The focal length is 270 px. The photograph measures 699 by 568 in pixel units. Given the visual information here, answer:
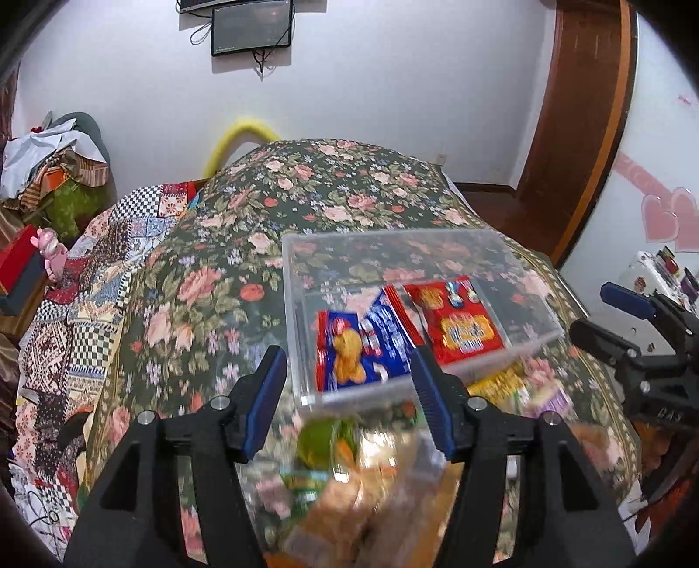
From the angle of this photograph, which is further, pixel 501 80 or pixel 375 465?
pixel 501 80

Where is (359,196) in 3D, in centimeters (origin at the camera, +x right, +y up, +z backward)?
(1.9, 18.6, -56.2)

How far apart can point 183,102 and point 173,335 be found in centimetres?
139.5

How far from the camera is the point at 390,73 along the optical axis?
1.172 meters

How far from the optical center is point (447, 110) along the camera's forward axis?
1414 mm

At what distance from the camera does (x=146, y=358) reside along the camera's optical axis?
0.242 m

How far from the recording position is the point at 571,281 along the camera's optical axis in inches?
41.76

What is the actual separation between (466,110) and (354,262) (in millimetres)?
1802

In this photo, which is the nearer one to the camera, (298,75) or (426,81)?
(298,75)

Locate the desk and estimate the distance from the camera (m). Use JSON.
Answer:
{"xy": [210, 280], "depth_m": 0.293}

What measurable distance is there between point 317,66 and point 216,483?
61.41 inches

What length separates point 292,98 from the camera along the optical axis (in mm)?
1163

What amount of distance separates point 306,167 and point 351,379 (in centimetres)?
53.5

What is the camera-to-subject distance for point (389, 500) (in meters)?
0.117

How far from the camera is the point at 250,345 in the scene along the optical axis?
9.76 inches

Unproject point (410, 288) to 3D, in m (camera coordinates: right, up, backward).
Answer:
(0.064, -0.006, -0.284)

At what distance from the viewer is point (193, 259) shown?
32.1 centimetres

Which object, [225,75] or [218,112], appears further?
[218,112]
